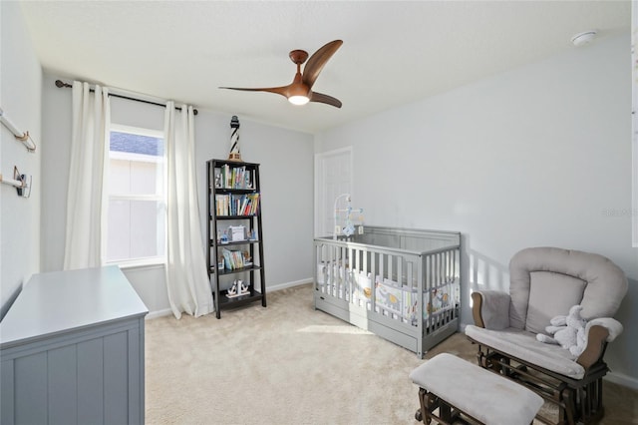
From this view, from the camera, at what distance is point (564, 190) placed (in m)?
2.23

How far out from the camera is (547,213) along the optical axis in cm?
231

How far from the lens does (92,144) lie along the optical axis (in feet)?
9.00

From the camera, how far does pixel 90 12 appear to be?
176cm

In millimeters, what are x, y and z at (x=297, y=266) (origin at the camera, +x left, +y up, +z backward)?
(335, -850, -4434)

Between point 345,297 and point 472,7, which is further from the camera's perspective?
point 345,297

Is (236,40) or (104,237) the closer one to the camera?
(236,40)

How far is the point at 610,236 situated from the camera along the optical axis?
6.65 feet

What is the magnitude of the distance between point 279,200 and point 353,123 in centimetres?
154

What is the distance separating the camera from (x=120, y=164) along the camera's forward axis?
308 cm

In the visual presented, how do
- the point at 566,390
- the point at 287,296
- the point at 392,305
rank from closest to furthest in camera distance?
the point at 566,390
the point at 392,305
the point at 287,296

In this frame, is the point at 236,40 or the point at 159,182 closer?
the point at 236,40

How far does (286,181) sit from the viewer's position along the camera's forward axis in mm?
4320

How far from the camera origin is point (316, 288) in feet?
11.2

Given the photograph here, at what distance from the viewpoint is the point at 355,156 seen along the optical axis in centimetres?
400

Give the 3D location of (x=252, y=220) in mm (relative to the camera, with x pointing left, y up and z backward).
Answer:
(901, -115, -3852)

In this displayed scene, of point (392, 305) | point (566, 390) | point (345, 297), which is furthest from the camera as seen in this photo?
point (345, 297)

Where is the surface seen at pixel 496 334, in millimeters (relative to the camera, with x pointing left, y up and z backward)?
(-1171, -804, -1864)

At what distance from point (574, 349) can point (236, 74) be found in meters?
3.20

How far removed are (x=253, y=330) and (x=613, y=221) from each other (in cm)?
308

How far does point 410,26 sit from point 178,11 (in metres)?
1.48

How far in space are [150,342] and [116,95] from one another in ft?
8.16

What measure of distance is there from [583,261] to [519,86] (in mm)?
1527
